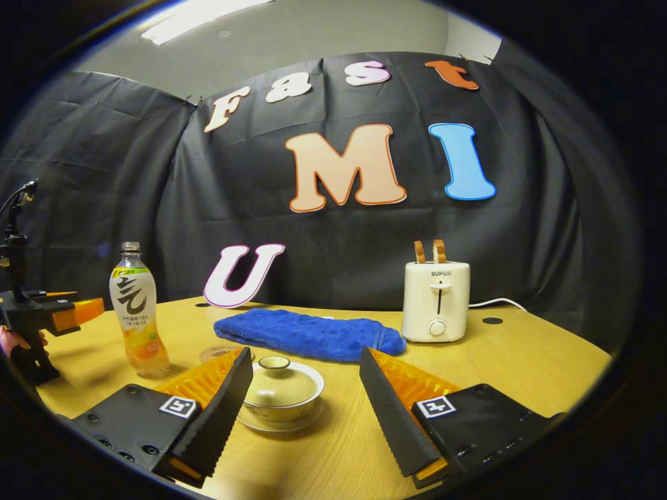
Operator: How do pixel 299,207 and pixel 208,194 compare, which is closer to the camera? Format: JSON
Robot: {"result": "pixel 299,207"}
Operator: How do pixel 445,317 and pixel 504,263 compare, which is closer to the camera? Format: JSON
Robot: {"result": "pixel 445,317"}
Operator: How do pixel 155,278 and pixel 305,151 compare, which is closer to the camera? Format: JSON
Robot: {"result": "pixel 305,151"}
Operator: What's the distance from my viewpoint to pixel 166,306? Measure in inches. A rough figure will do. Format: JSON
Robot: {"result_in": 25}
